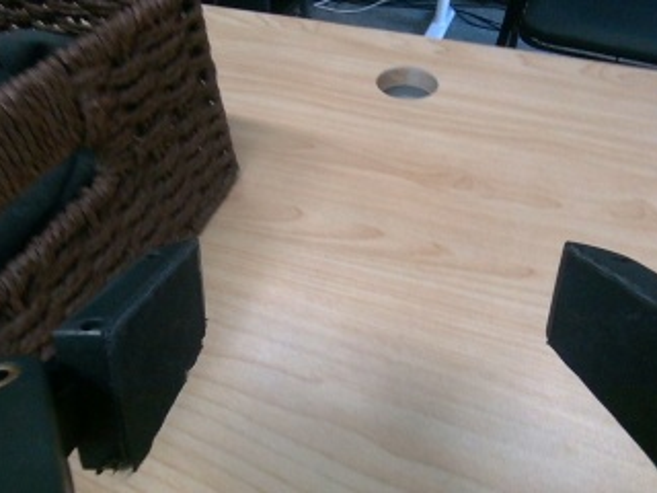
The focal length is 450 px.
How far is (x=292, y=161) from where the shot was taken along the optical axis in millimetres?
300

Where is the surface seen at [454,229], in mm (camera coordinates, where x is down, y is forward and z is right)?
(-10, 257, 73)

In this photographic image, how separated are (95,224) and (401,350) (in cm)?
14.4

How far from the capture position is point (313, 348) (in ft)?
0.691

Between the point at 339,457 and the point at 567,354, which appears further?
the point at 339,457

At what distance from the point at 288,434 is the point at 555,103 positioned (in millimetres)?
307

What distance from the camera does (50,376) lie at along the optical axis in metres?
0.063

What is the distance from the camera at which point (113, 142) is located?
0.583 ft

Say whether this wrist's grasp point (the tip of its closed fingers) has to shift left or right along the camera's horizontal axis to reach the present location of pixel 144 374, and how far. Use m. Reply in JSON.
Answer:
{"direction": "left", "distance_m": 0.039}

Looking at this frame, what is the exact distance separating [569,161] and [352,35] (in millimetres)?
232

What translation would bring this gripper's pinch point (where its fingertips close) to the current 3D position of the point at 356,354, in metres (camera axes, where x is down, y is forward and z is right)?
(0.042, 0.096, 0.003)

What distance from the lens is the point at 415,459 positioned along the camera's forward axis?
17.8cm

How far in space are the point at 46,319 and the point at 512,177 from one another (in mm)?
263

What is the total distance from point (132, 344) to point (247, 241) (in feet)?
0.620

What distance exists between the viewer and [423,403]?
19.3cm

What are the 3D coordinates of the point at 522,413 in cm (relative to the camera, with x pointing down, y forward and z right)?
(7.2, 18.9, 8.3)

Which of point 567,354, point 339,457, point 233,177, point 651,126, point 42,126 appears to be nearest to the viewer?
point 567,354

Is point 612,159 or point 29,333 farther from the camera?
point 612,159

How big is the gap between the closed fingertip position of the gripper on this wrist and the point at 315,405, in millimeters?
103

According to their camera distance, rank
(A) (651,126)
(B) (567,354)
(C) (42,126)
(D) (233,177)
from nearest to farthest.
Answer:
(B) (567,354)
(C) (42,126)
(D) (233,177)
(A) (651,126)

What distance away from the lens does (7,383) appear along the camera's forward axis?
5.8cm

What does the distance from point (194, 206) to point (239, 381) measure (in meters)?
0.099

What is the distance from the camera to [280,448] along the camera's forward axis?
0.182 metres

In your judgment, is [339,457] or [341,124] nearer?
[339,457]

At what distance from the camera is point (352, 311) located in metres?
0.223

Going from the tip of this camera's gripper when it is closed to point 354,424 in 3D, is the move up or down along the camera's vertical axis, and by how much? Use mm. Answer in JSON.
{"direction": "down", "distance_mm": 67}

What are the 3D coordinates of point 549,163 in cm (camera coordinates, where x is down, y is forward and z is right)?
(-5.5, 29.3, 14.6)
